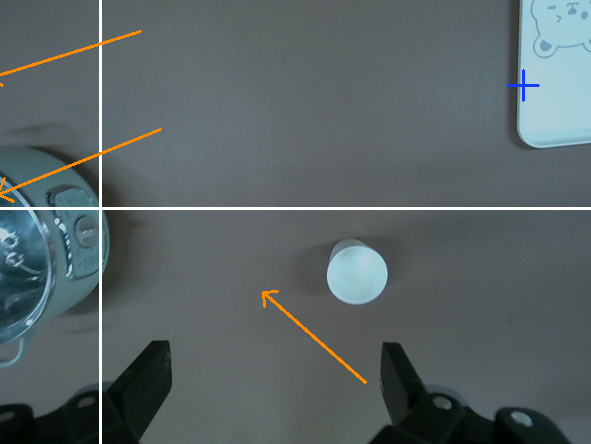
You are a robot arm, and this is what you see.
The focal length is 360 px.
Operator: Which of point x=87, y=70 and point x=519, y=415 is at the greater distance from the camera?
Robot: Point x=87, y=70.
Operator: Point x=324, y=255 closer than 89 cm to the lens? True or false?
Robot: True.
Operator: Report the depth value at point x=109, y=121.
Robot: 50.8 cm.
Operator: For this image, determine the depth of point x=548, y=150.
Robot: 49.6 cm.
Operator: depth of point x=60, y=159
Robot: 52.1 cm.
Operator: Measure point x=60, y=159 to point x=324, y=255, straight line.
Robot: 41.4 cm.
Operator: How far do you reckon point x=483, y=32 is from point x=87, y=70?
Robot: 54.1 cm.
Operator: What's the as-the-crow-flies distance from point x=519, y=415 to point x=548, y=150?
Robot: 51.7 cm.
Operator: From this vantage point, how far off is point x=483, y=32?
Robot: 46.9 cm.
